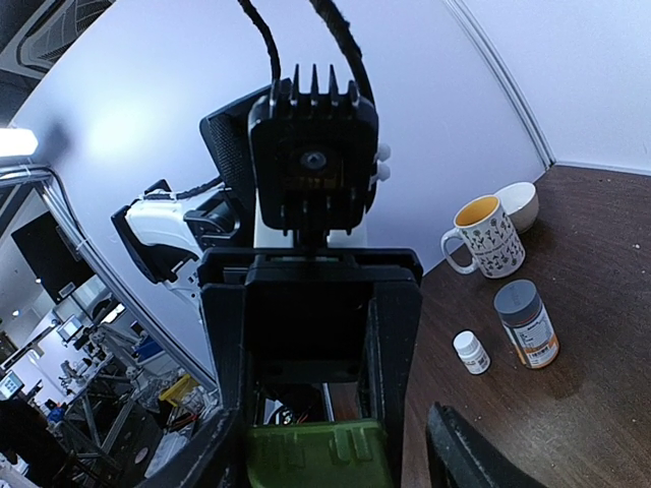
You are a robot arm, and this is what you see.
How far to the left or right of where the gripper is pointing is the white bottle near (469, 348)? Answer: My estimate is 17.2 cm to the right.
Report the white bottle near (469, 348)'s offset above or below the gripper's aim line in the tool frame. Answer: You'd move 19.5 cm down.
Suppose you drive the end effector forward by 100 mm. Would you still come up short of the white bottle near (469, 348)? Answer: yes
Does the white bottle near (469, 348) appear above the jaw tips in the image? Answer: Yes.
